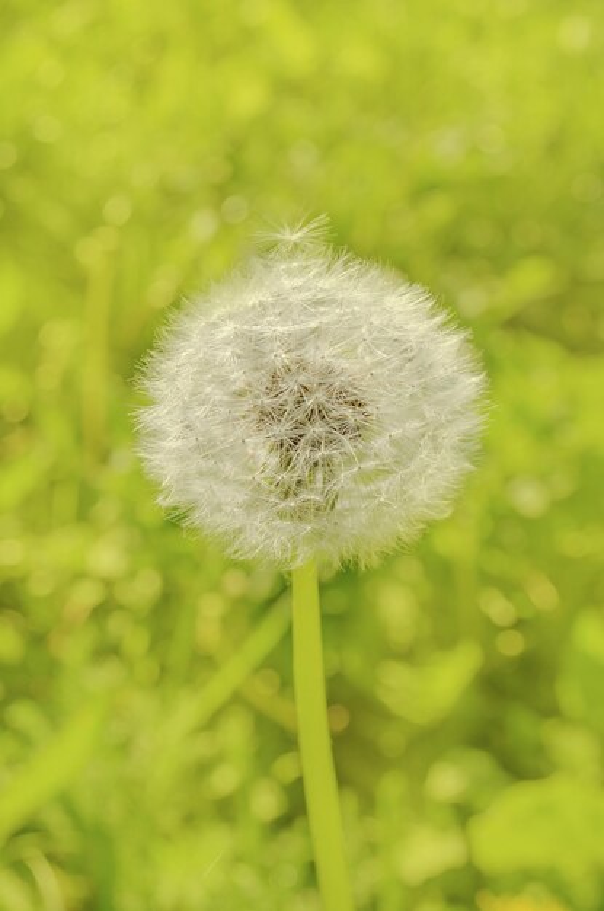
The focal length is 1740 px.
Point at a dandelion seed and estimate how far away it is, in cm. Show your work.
Location: (312, 406)
Endpoints: (140, 430), (481, 383)
Span in the image = √((481 - 140)² + (430 - 383)²) = 344 px
True span ≈ 4.2 cm
Depth = focal length · true span / span in the image = 1740 · 4.2 / 344 = 21.2 cm
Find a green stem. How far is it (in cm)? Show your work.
Location: (318, 744)
Endpoints: (300, 566), (335, 910)
Span in the image = √((335 - 300)² + (910 - 566)²) = 346 px
True span ≈ 4.2 cm
Depth = focal length · true span / span in the image = 1740 · 4.2 / 346 = 21.1 cm
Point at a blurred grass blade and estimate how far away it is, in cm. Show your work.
Location: (220, 686)
Endpoints: (155, 773), (285, 598)
Span in the image = √((285 - 155)² + (773 - 598)²) = 218 px
True span ≈ 3.9 cm
Depth = focal length · true span / span in the image = 1740 · 3.9 / 218 = 31.1 cm
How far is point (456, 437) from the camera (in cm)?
21.9
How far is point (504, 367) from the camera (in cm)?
36.7
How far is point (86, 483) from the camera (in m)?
0.38
